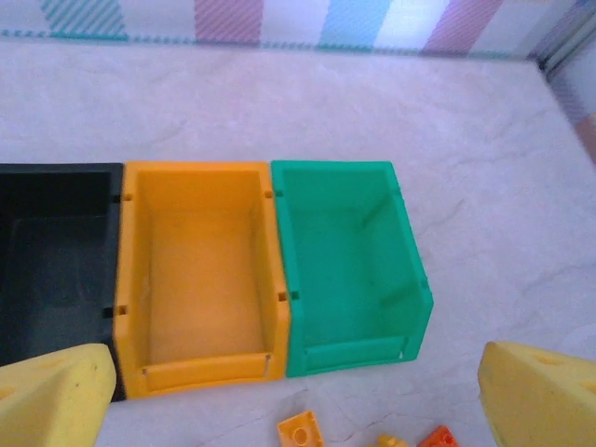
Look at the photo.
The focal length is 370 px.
**Question:** To put the black bin @ 59,209 dead centre, is aiming the camera a bit more to the left the correct fix?
**Answer:** Yes.

**Question:** Of the two sideways gaps around the black bin @ 59,209, is the gap to the left border the smaller one?
**Answer:** Yes.

**Question:** Which half of the frame is the worse place to drop a tool that must not touch the yellow-orange bin @ 201,314, right or left?
**Answer:** Left.

